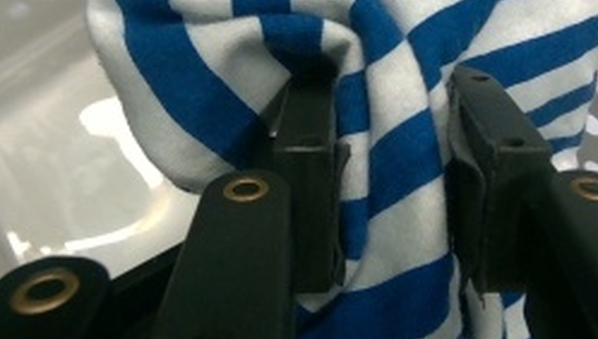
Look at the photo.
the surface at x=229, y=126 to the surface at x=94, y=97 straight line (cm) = 17
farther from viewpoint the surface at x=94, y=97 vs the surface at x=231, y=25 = surface at x=94, y=97
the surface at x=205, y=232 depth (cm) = 7
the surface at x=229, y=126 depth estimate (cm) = 10
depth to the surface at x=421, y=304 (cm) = 9
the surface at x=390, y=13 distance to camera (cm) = 9
